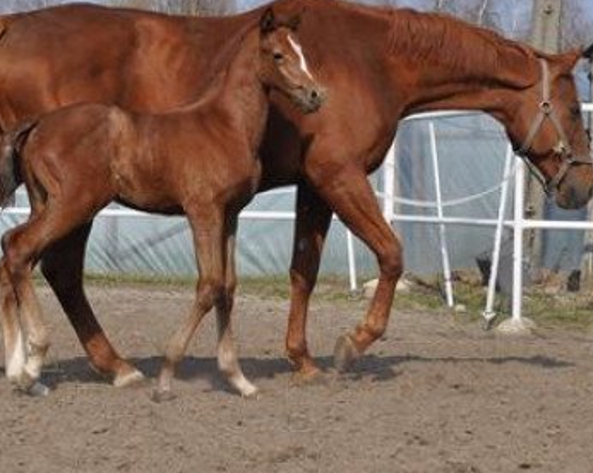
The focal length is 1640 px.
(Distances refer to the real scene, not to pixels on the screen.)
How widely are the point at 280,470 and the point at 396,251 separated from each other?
258 cm

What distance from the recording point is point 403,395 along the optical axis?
770cm

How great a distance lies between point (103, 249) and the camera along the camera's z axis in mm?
18831

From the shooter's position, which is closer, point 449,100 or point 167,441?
point 167,441

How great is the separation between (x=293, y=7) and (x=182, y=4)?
3614 centimetres

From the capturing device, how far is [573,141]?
923cm

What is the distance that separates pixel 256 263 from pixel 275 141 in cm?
1084

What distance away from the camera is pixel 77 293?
825 centimetres

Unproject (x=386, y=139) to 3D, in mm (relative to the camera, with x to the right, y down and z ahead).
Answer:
(457, -492, 8359)

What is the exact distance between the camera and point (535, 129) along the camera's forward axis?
9096 millimetres

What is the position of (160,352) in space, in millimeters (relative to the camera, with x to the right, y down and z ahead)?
(-832, 707, 10013)

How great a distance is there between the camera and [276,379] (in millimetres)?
8463

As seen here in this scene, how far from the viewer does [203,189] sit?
7465mm

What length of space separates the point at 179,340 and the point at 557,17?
927cm

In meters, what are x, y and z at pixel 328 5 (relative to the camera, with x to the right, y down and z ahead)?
(0.17, -1.20, 8.54)

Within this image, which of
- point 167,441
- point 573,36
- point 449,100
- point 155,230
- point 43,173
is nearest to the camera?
point 167,441

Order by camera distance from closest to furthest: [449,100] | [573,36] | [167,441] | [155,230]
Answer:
1. [167,441]
2. [449,100]
3. [155,230]
4. [573,36]

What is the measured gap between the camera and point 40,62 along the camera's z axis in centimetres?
818

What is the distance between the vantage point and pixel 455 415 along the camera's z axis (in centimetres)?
701

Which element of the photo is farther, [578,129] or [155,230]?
[155,230]

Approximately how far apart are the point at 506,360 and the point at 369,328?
60.9 inches

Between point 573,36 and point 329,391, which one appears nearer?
point 329,391

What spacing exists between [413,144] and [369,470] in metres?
12.3
